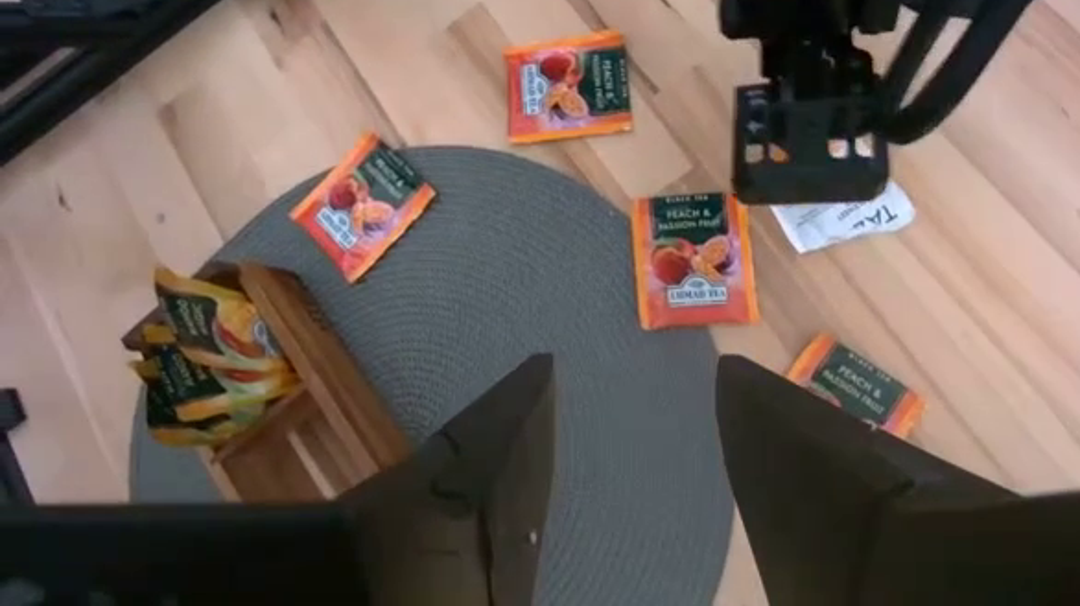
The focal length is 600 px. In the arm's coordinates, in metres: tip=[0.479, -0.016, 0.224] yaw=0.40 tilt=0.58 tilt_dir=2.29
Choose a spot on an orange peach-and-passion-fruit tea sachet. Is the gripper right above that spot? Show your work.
Orange peach-and-passion-fruit tea sachet: pixel (365, 203)
Spot straight below the gripper: (685, 386)
Error right in the picture ≈ -0.194 m
Error up in the picture ≈ 0.111 m
Picture right, in the arm's axes = (cos(yaw), sin(yaw)) = (cos(0.40), sin(0.40)) = (0.921, 0.389)
Picture up, in the arm's axes = (-sin(yaw), cos(yaw)) = (-0.389, 0.921)
Move = error right × picture right + error up × picture up = -0.194 × (0.921, 0.389) + 0.111 × (-0.389, 0.921) = (-0.222, 0.027) m
New position = tip + move = (0.479, -0.016) + (-0.222, 0.027) = (0.257, 0.011) m
Distance to move = √((-0.222)² + 0.027²) = 0.224 m
Lined up (within 0.02 m)? 0.224 ≥ 0.02, so no
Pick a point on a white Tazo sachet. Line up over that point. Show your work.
White Tazo sachet: pixel (821, 225)
Spot straight below the gripper: (685, 386)
Error right in the picture ≈ 0.076 m
Error up in the picture ≈ 0.087 m
Picture right, in the arm's axes = (cos(yaw), sin(yaw)) = (cos(0.40), sin(0.40)) = (0.921, 0.389)
Picture up, in the arm's axes = (-sin(yaw), cos(yaw)) = (-0.389, 0.921)
Move = error right × picture right + error up × picture up = 0.076 × (0.921, 0.389) + 0.087 × (-0.389, 0.921) = (0.036, 0.110) m
New position = tip + move = (0.479, -0.016) + (0.036, 0.110) = (0.515, 0.094) m
Distance to move = √(0.036² + 0.110²) = 0.116 m
Already lined up (within 0.02 m)? 0.116 ≥ 0.02, so no
